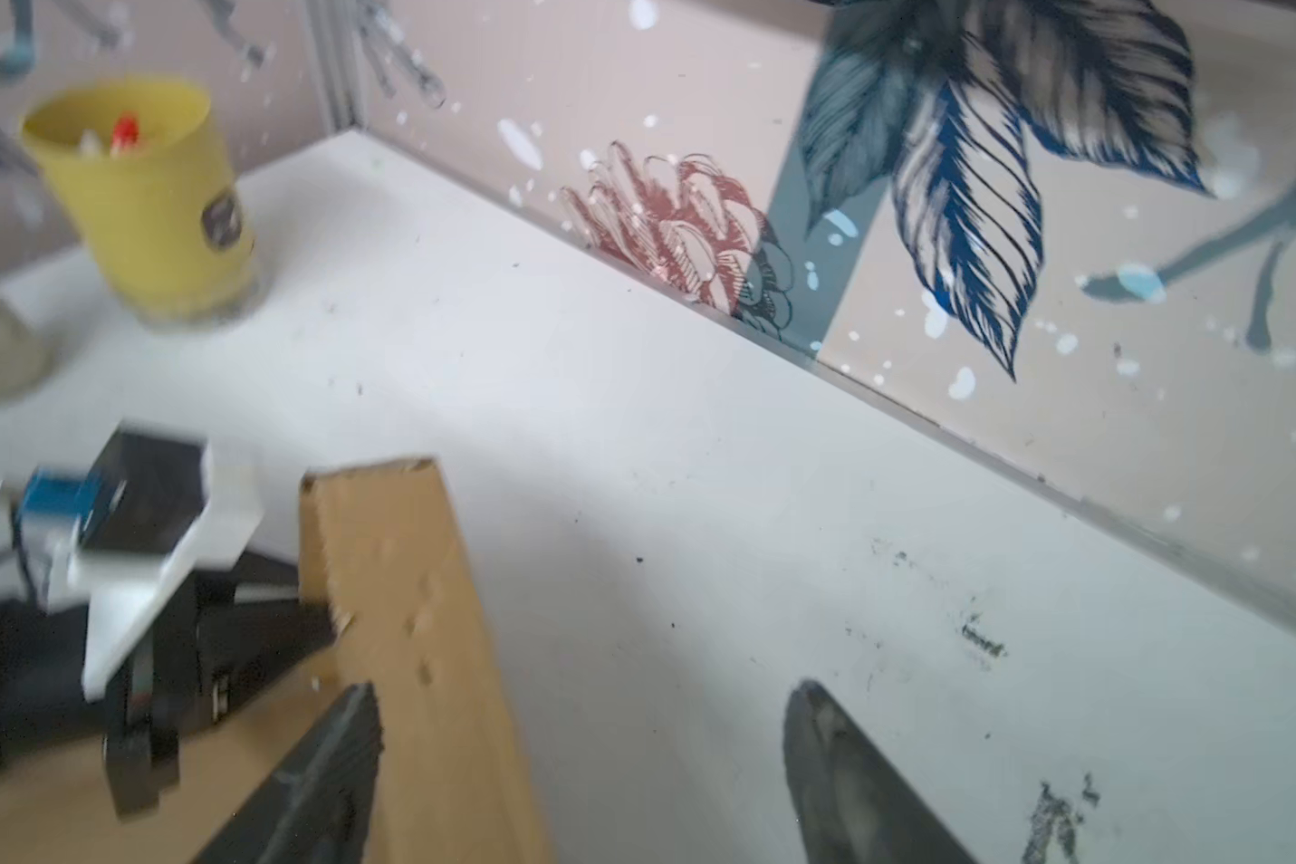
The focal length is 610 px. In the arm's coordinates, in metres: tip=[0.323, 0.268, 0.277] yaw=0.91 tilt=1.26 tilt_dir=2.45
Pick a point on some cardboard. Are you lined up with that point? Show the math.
Cardboard: pixel (457, 849)
Spot straight below the gripper: (547, 854)
Gap right in the image ~ -0.026 m
Gap up in the image ~ 0.000 m
Image right, in the arm's axes = (cos(yaw), sin(yaw)) = (cos(0.91), sin(0.91)) = (0.614, 0.790)
Image up, in the arm's axes = (-sin(yaw), cos(yaw)) = (-0.790, 0.614)
Move = gap right * image right + gap up * image up = -0.026 * (0.614, 0.790) + 0.000 * (-0.790, 0.614) = (-0.016, -0.021) m
Target = tip + move = (0.323, 0.268) + (-0.016, -0.021) = (0.307, 0.247) m
Distance to move = sqrt((-0.016)**2 + (-0.021)**2) = 0.026 m
Lined up (within 0.02 m)? 0.026 >= 0.02, so no
